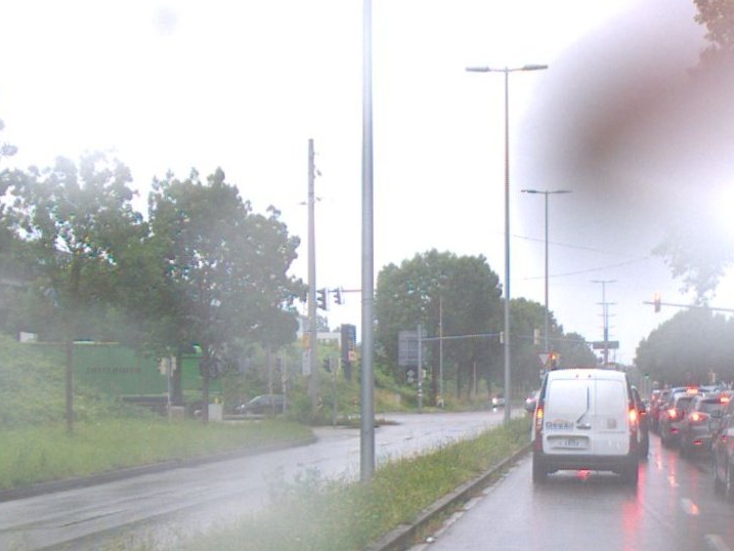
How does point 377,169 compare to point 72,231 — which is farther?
point 72,231

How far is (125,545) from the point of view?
1073cm

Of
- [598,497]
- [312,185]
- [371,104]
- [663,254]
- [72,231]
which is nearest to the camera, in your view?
[371,104]

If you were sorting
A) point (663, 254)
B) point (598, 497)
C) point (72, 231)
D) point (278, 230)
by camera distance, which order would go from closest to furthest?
1. point (598, 497)
2. point (72, 231)
3. point (278, 230)
4. point (663, 254)

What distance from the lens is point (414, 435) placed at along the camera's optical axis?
2437 centimetres

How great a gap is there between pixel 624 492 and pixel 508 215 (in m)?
21.8

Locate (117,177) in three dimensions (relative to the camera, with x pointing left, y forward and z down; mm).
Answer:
(6613, 45151, -2448)

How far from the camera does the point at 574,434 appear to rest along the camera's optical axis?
86.2 feet

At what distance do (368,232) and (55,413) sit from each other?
106ft

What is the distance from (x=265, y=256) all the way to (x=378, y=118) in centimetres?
3852

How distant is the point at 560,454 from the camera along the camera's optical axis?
86.1 feet

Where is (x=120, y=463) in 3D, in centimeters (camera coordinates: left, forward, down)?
(510, 3476, 374)

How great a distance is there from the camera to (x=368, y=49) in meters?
19.8

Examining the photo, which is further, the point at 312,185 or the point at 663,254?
the point at 312,185

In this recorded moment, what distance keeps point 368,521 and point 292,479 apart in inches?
29.6

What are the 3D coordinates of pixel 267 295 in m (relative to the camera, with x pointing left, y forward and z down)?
(3.40, 57.56, 0.68)

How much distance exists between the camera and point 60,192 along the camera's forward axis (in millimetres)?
44340

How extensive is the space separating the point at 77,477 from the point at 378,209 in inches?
527

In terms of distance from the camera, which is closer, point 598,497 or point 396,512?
point 396,512

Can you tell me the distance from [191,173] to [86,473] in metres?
28.0

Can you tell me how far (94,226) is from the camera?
144ft

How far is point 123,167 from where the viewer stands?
150ft

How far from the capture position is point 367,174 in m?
19.8
